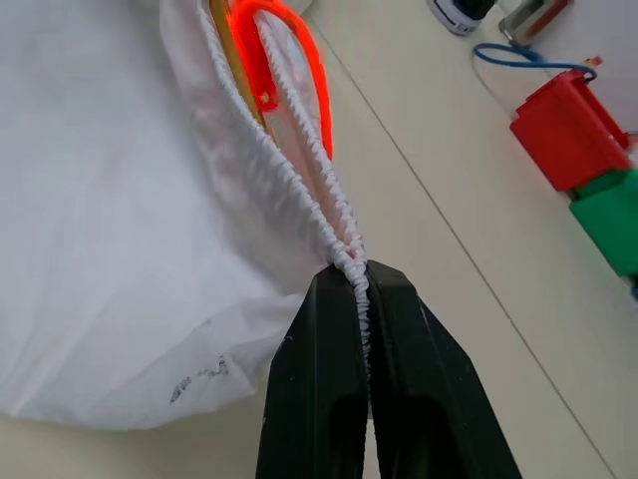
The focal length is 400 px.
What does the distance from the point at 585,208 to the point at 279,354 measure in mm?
536

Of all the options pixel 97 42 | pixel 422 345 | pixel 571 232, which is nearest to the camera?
pixel 422 345

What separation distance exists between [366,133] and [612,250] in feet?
1.21

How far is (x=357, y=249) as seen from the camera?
87mm

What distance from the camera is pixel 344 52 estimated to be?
0.36 metres

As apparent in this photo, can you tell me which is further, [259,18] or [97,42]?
[97,42]

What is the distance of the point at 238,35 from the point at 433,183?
0.896ft

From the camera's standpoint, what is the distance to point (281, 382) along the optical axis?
6.2 centimetres

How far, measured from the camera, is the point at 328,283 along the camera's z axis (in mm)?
76

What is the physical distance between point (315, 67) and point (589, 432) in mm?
405

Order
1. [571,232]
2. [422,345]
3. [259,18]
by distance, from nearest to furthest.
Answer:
[422,345]
[259,18]
[571,232]

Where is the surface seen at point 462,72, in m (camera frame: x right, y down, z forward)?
(0.180, -0.206, 0.483)

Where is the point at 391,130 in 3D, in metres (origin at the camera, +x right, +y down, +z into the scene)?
(0.069, -0.100, 0.361)

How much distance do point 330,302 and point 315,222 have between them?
0.079ft

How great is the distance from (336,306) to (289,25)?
106mm

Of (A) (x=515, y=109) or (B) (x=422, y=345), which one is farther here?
(A) (x=515, y=109)

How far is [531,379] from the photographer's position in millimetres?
338

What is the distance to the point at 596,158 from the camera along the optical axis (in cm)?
44.8

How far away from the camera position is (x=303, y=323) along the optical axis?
6.9cm

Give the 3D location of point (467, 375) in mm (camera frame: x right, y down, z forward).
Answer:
(24, 22, 63)

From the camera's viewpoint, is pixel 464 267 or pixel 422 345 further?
pixel 464 267

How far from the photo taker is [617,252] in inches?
18.91

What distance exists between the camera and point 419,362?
0.06 m
